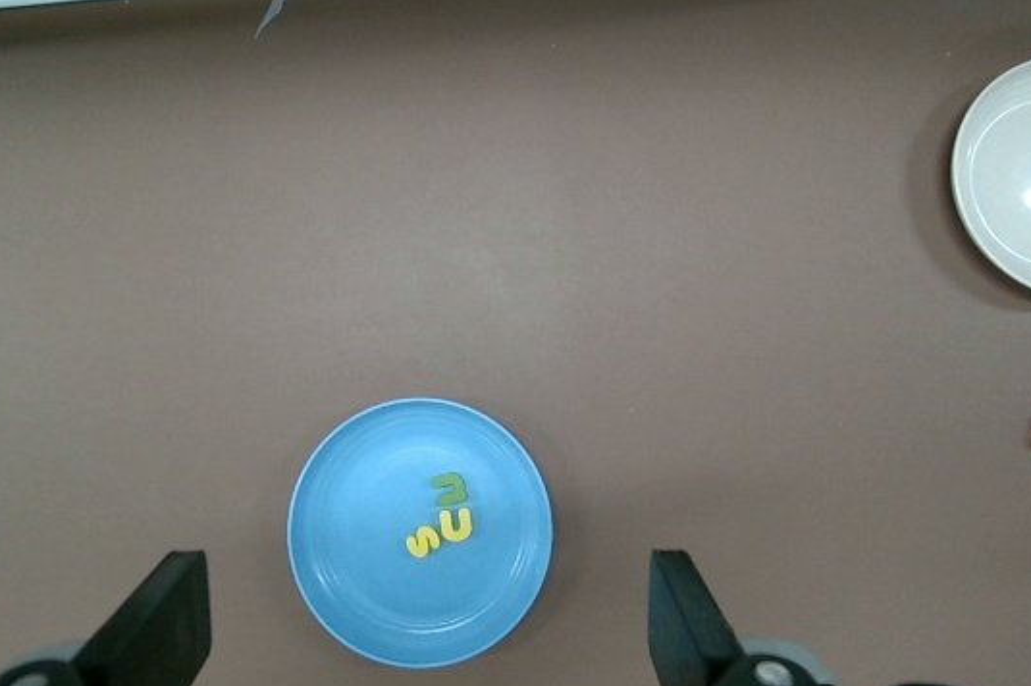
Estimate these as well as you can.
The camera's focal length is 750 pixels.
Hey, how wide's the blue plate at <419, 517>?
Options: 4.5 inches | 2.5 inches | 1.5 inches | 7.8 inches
7.8 inches
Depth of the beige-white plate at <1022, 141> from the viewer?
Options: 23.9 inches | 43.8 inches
23.9 inches
